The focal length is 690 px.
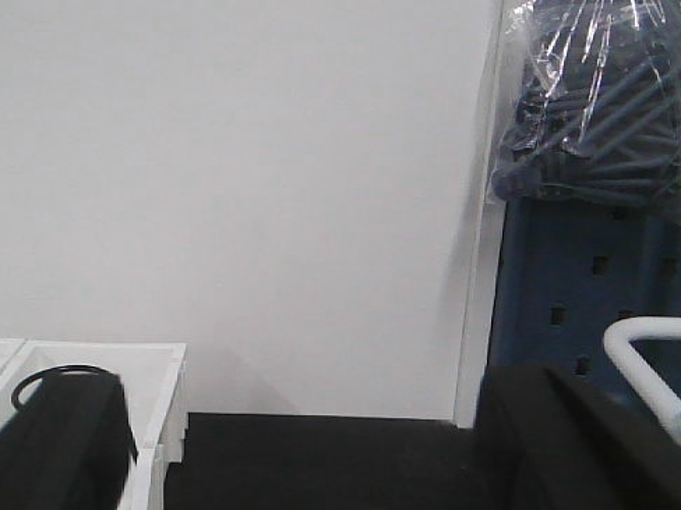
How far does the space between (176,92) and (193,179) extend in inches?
3.41

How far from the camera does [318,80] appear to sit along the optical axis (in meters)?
0.667

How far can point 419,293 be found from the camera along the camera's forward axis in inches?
29.22

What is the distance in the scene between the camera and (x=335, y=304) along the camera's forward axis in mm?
741

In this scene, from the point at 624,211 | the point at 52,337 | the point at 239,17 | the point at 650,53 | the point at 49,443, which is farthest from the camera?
the point at 52,337

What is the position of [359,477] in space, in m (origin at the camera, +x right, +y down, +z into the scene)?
(0.018, 0.215, 0.682)

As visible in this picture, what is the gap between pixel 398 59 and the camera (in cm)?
66.6

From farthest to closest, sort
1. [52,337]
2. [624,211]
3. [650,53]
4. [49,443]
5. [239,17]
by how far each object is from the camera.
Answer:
[52,337] > [624,211] > [239,17] > [650,53] > [49,443]

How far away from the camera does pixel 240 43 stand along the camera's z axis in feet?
2.141

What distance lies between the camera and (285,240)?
0.716 metres

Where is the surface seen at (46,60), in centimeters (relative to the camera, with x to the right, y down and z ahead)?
(-27.9, -18.6, 64.7)

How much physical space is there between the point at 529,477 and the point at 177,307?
0.674 meters

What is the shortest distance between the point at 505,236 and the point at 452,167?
0.284ft

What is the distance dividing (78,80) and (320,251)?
0.291 meters

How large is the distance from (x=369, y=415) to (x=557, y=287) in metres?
0.247

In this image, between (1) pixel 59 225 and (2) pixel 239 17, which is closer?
(2) pixel 239 17

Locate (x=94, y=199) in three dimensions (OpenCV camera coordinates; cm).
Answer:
(-24.9, -5.6, 69.1)

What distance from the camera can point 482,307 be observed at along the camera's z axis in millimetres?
738

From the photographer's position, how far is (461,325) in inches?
29.75

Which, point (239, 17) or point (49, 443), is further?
point (239, 17)

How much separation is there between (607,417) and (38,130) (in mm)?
676

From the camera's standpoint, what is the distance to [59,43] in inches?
25.29
